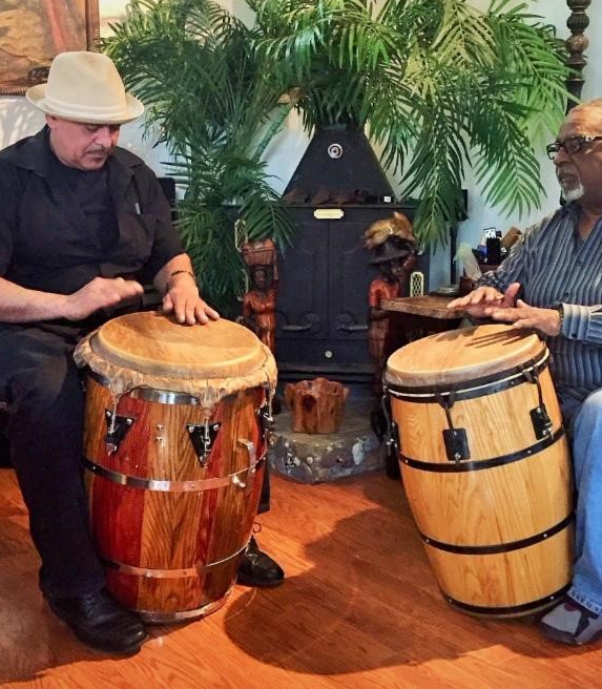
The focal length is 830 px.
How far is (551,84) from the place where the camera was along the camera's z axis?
113 inches

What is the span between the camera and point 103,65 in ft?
7.25

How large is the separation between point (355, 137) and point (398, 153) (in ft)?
1.11

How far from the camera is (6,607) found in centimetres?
223

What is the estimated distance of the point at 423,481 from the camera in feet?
6.51

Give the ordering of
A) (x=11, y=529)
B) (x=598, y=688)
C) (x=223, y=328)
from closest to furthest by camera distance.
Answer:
(x=598, y=688) → (x=223, y=328) → (x=11, y=529)

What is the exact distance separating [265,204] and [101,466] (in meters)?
1.60

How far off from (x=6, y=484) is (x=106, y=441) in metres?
1.33

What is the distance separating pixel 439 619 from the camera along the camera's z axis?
2.11 metres

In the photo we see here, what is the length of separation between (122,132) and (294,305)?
1.24 m

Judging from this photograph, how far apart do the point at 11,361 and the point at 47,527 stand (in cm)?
41

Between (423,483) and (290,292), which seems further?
(290,292)

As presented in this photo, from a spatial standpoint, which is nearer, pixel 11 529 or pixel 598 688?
pixel 598 688

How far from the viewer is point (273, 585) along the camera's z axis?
2.29 m

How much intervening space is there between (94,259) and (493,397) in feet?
3.72

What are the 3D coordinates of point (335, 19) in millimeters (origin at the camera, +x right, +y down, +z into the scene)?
(123, -1158, 2899)

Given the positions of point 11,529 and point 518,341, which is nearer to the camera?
point 518,341

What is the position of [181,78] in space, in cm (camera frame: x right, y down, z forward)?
(-50, -112, 343)

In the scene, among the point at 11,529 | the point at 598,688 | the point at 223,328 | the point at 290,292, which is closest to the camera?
the point at 598,688

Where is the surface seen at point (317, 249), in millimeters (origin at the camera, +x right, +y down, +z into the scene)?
(68, -387, 3368)

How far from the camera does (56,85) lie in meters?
2.16

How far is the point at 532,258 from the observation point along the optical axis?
2.34 metres

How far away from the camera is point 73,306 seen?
2.07 metres
